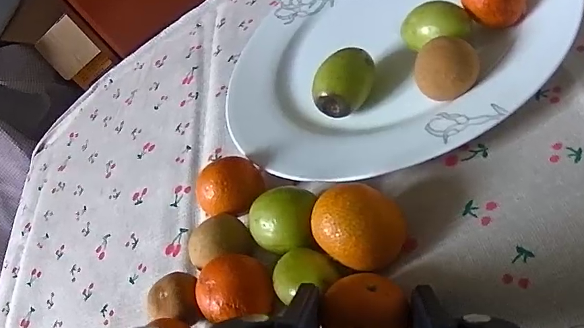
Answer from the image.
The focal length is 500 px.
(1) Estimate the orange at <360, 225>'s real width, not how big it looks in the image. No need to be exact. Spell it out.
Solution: Four centimetres.
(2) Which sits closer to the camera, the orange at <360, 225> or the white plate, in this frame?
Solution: The orange.
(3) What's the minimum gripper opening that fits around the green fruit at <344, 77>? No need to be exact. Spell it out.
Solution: Three centimetres.
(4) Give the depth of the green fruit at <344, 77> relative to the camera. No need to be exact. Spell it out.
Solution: Twenty-two centimetres.
